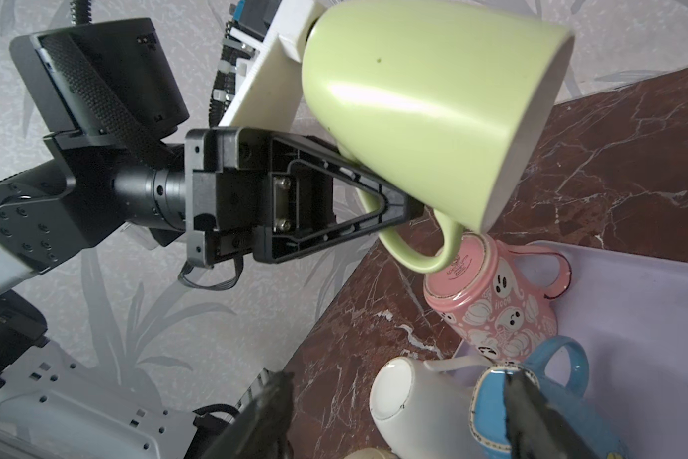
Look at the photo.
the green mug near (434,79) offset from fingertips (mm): right 16, up 68 and forward 61
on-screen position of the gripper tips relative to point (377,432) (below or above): above
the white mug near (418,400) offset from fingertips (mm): right 23, down 181 and forward 116
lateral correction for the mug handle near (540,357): right
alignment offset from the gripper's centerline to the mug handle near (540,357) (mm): right 110 and down 122
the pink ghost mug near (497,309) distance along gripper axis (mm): 160
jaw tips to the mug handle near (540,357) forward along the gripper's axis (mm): 107
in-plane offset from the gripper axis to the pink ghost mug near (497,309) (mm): right 95 and down 131
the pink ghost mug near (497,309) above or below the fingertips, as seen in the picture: above
